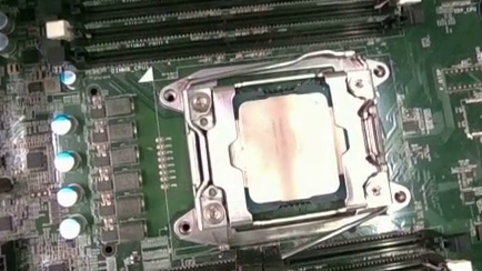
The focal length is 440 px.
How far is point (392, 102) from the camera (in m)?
0.198
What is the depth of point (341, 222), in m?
0.187
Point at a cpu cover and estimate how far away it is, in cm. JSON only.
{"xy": [214, 160], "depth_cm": 18.3}
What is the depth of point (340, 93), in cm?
19.0
